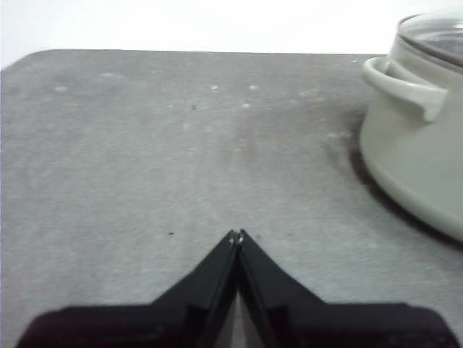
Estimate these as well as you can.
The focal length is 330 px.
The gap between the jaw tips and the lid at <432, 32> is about 33.6cm.
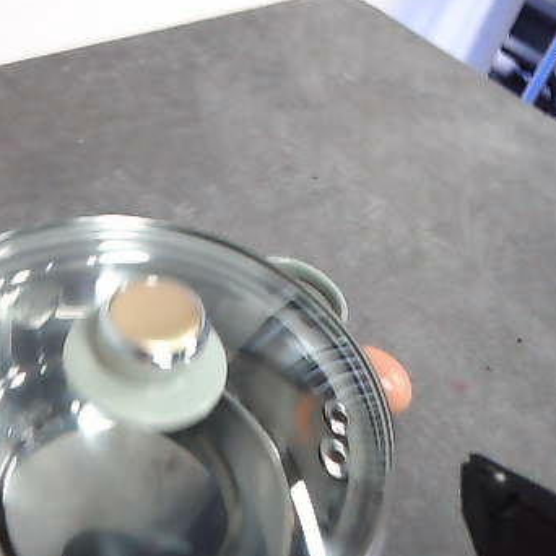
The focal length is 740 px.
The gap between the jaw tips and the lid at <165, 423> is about 16.6cm.
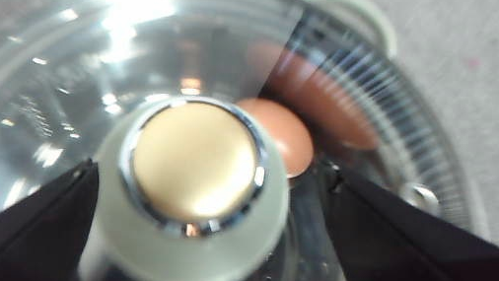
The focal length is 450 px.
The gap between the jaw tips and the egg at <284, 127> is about 14.2cm.
